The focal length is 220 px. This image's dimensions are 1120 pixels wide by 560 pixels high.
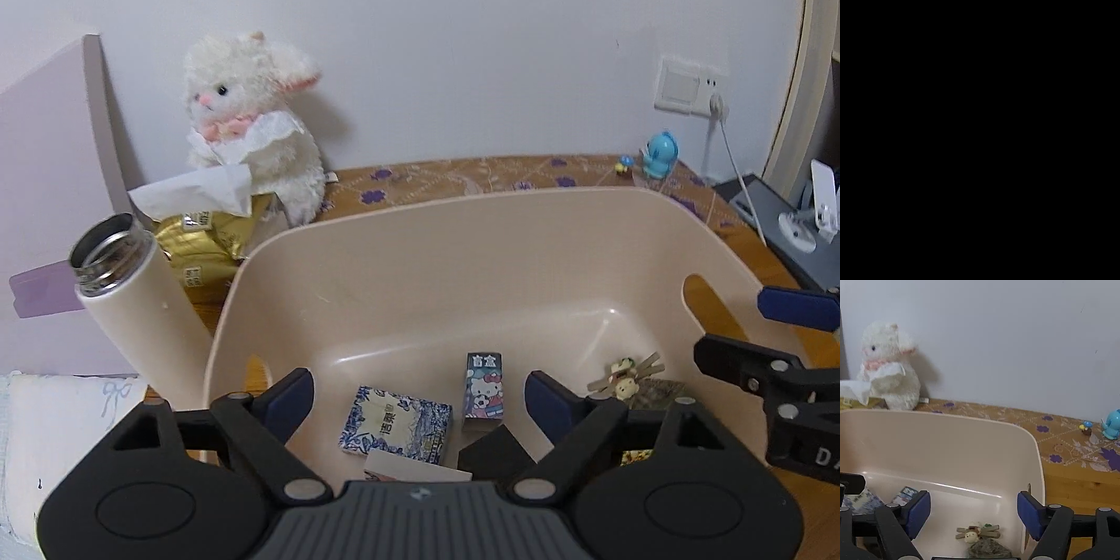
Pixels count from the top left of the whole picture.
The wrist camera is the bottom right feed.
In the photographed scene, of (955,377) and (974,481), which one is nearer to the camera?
(974,481)

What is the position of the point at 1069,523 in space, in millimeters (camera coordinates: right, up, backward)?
(35, -39, -76)

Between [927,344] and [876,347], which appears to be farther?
[927,344]

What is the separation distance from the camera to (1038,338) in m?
0.480

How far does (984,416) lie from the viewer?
530 mm

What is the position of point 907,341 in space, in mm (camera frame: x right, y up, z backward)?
(-156, 175, -460)

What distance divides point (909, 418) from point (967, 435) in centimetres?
8.2

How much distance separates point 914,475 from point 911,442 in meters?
0.060

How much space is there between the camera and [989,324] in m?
0.490

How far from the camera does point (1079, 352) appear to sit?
470 millimetres

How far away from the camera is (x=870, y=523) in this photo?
0.077 m

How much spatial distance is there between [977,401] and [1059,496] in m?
0.341

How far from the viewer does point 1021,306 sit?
17.85 inches

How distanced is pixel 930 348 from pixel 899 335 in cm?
9.9

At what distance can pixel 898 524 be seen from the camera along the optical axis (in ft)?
0.243

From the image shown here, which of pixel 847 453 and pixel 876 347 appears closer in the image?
pixel 847 453

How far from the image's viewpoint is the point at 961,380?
22.54 inches
